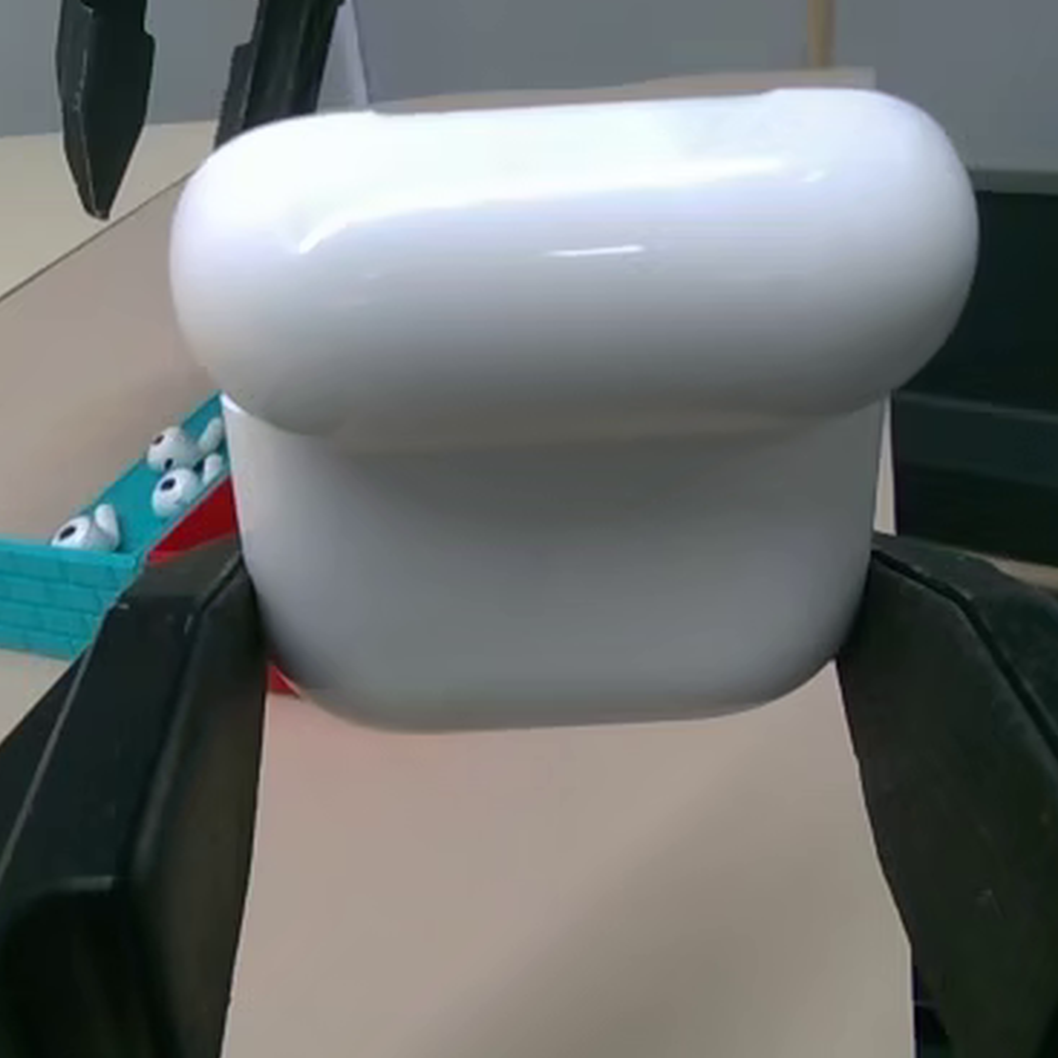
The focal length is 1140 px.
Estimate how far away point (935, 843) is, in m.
0.076
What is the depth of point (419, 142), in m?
0.069
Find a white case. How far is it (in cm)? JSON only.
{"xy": [563, 361], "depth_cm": 6.8}
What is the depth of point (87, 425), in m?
0.389
